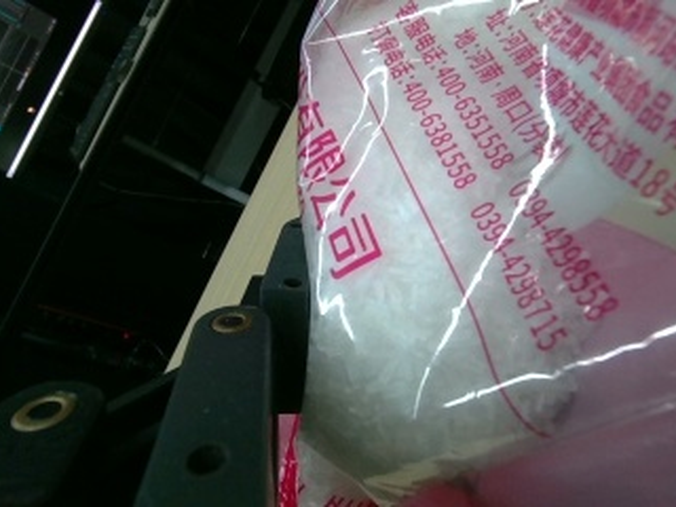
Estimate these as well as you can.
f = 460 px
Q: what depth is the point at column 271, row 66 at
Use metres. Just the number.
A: 1.11
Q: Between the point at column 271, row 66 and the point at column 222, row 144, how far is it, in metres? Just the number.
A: 0.64
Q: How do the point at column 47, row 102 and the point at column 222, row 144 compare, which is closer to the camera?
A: point at column 47, row 102
